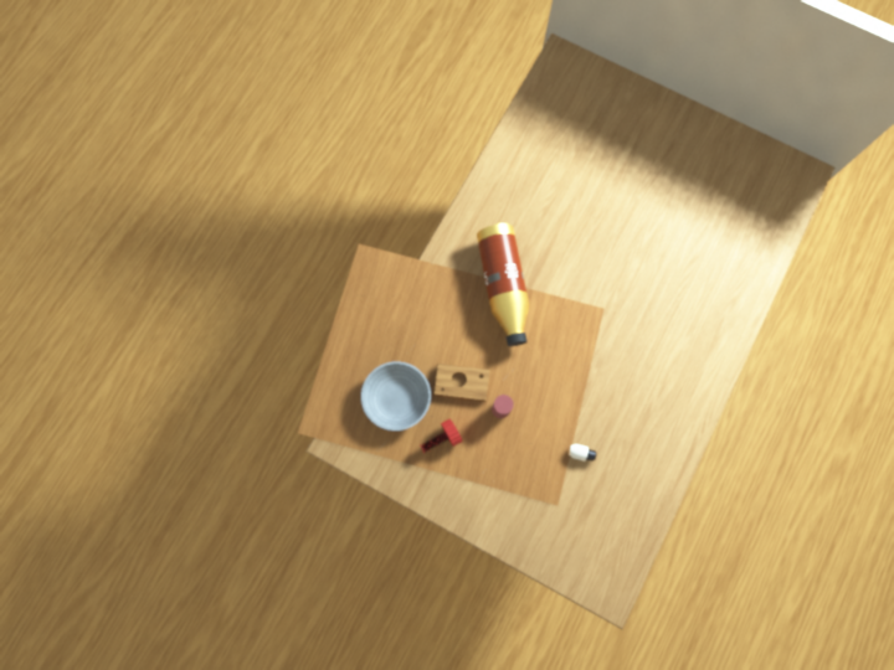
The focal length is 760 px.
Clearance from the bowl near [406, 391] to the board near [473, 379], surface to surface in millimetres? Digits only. 10
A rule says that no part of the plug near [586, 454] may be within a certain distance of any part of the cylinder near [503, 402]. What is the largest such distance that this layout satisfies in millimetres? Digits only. 100
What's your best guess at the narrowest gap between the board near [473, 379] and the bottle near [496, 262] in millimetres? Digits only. 44
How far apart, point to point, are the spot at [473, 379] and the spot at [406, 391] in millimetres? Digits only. 102
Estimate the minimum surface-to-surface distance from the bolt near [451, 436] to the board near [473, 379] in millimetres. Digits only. 34
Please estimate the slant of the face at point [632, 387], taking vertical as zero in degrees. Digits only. 90
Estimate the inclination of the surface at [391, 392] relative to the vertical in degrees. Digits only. 90
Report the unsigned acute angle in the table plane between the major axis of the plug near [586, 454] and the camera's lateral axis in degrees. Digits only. 14
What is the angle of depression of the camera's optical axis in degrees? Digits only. 76
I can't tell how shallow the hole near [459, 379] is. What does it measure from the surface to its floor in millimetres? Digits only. 12
